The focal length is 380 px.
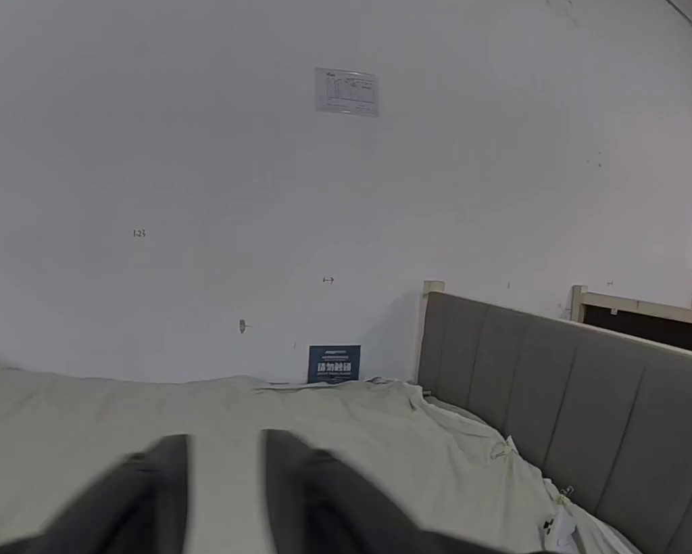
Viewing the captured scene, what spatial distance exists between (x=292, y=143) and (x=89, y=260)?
2.473 ft

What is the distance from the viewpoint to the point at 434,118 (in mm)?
1325

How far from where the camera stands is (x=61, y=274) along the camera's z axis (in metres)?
0.973

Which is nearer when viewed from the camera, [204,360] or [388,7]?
[204,360]

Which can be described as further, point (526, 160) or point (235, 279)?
point (526, 160)

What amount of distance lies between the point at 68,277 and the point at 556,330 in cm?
131.2

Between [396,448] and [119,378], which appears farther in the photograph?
[119,378]

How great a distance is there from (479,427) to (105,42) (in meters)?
1.565

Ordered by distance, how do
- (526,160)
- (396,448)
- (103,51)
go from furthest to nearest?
(526,160), (103,51), (396,448)

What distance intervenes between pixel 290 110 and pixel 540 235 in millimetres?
1104

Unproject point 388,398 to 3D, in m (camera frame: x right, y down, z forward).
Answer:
(0.129, 0.335, 1.054)

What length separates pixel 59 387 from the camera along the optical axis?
32.40 inches

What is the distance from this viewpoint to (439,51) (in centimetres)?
132.2

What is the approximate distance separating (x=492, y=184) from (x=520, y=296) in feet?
1.462

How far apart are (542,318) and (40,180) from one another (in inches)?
56.53

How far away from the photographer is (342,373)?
1.278 meters

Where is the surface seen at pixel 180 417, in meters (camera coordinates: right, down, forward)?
(-0.380, 0.343, 0.821)

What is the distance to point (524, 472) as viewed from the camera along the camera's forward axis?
0.635m

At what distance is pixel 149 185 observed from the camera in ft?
3.428

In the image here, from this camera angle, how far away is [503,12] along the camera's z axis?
142.0 cm

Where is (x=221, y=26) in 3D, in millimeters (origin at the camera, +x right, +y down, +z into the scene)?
(-366, -850, 1070)

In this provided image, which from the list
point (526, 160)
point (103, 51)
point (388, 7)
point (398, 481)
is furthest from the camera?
point (526, 160)

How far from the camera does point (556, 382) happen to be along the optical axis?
66.4cm
